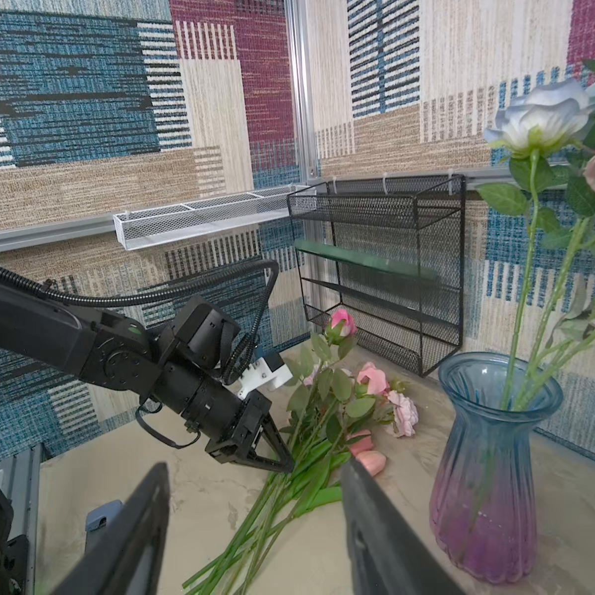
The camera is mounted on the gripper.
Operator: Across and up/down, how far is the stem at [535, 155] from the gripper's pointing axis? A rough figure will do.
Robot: 294mm right and 53mm up
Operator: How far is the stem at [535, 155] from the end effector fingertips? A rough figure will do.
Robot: 437mm
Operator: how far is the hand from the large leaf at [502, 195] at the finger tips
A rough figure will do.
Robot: 412mm
